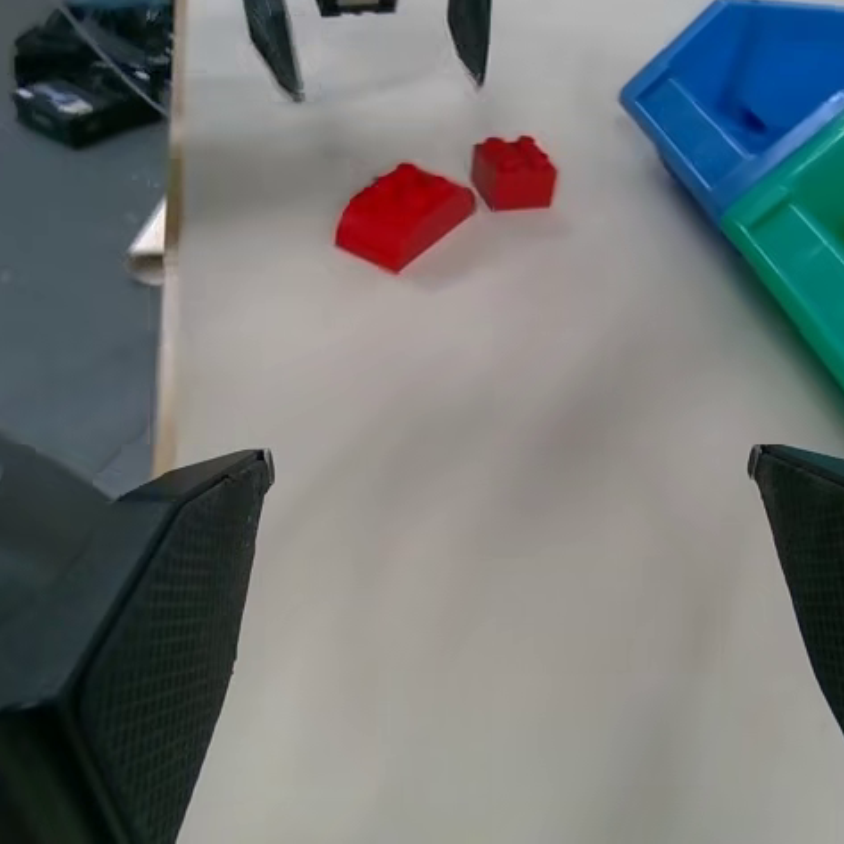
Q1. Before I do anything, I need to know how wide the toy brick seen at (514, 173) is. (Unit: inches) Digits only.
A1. 1.6

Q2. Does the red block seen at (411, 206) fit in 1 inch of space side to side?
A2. No

